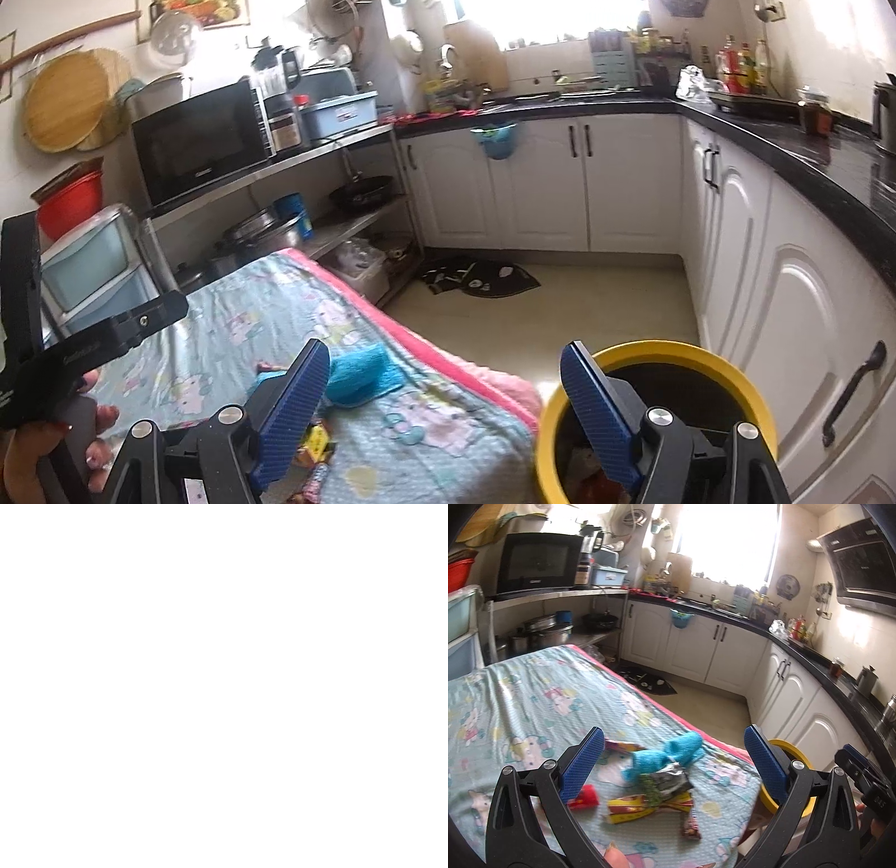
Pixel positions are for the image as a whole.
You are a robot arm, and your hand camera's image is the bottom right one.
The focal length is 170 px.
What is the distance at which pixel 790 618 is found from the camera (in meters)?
1.474

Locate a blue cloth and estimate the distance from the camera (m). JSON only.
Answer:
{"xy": [666, 755], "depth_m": 0.263}

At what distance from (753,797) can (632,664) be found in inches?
62.44

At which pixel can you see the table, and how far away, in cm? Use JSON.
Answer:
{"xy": [532, 700], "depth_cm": 31.2}

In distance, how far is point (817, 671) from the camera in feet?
1.756

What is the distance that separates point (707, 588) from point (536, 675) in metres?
1.816

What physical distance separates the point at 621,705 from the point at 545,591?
2.249 feet

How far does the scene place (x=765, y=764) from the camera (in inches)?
3.02

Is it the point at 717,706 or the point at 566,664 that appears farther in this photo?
the point at 717,706

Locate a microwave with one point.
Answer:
(537, 565)

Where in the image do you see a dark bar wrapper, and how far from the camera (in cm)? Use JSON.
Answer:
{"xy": [690, 828], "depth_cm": 17.9}

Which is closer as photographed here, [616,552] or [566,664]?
[566,664]

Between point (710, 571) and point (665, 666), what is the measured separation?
1207mm

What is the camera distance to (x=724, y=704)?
1.523 metres

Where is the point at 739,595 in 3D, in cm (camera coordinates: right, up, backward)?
(73.2, 94.5, -160.1)

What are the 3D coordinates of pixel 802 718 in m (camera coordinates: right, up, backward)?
(0.591, -0.163, -0.606)

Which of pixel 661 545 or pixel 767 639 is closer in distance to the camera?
pixel 767 639

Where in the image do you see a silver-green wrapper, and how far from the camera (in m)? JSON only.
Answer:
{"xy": [665, 781], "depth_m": 0.208}

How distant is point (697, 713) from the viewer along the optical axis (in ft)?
4.449

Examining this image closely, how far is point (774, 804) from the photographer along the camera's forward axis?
0.836ft

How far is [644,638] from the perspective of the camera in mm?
1505

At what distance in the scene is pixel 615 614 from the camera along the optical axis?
1434 millimetres
